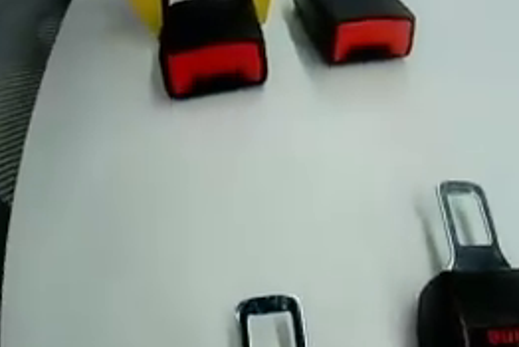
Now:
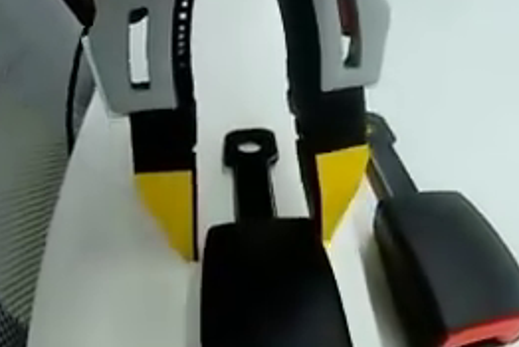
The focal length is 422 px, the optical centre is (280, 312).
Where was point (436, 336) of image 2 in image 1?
[332, 32]
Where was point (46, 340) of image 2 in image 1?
[45, 91]
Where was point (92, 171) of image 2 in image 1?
[90, 0]
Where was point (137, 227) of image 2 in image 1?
[118, 24]
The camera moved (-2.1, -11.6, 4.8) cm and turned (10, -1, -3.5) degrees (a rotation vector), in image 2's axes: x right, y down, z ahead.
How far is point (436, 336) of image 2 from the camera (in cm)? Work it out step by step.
In image 1: (332, 32)
Lens distortion: too large to triangulate
Depth by eye ≈ 14.8 cm
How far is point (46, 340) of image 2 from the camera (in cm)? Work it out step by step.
In image 1: (45, 91)
Lens distortion: too large to triangulate
Depth by eye ≈ 17.4 cm
